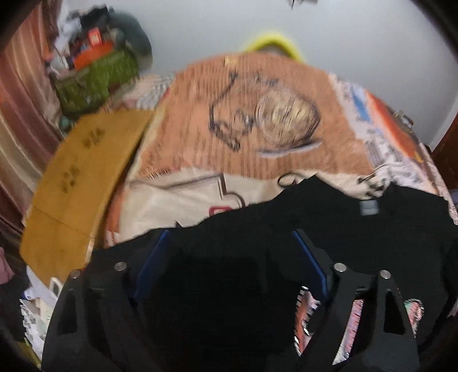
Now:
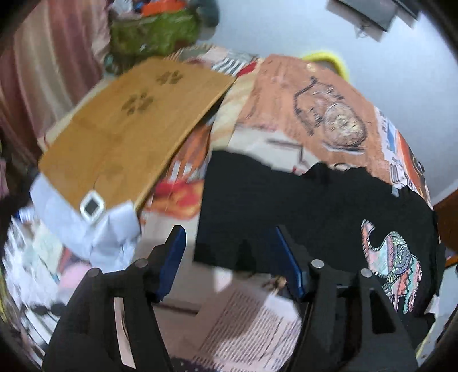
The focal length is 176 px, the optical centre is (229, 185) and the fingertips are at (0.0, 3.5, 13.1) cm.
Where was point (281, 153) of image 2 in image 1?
[191, 197]
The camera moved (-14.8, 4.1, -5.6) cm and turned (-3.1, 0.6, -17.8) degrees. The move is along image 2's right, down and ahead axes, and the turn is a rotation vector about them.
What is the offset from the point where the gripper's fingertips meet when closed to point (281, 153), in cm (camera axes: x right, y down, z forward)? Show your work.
Same point in image 1: (191, 197)
Lens distortion: small
With the camera's turn undone = (191, 197) rotated by (3.1, -0.6, 17.8) degrees = (189, 175)
Disparity in x = 189 − 281 = -92 px
Pixels from centre = 189 − 229 = -40 px
Depth = (focal length × move right − pixels from centre × move ahead) / disparity = (176 × (-14.8) − (-40) × (-5.6)) / (-92) = (-2604.8 − 224) / (-92) = -2828.8 / (-92) = 30.7 cm
Right of the camera ≈ 9.5 cm
Down from the camera ≈ -5.7 cm
Offset = (right, down, depth) − fingertips = (9.5, -5.7, 30.7) − (0.0, 3.5, 13.1) = (9.5, -9.2, 17.6) cm
Between the fingers? no
